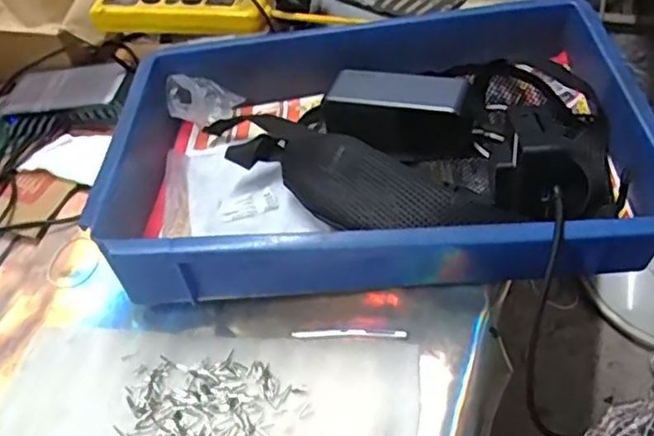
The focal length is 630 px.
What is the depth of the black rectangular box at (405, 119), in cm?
57.8
